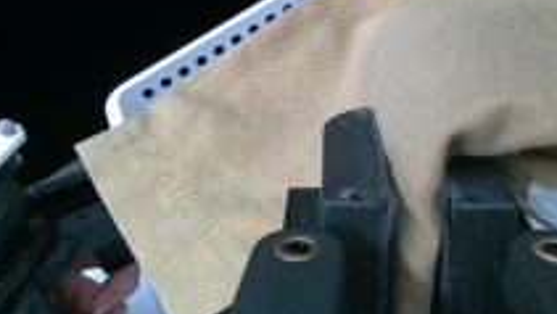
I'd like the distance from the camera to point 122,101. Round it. 16 inches
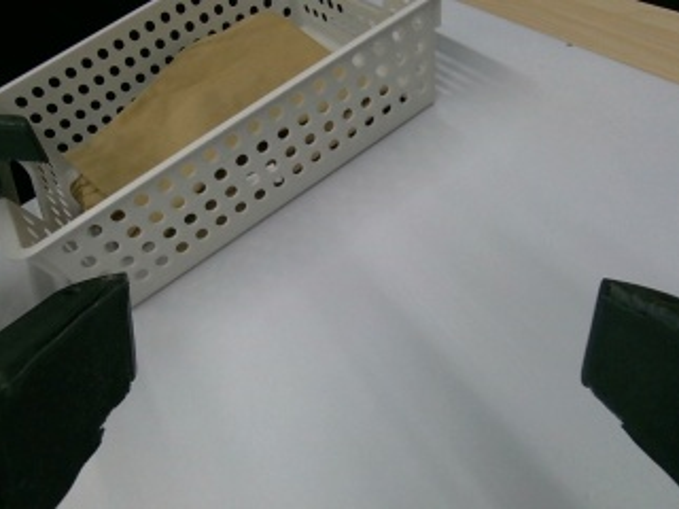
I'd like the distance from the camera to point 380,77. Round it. 12 inches
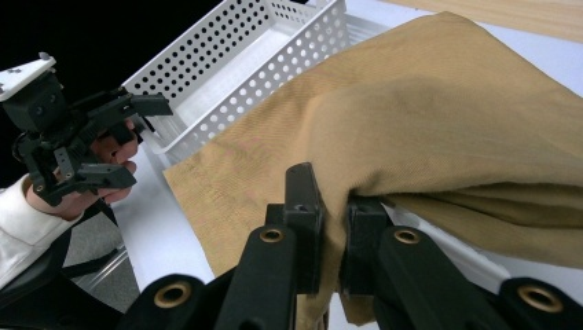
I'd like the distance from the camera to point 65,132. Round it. 11 inches
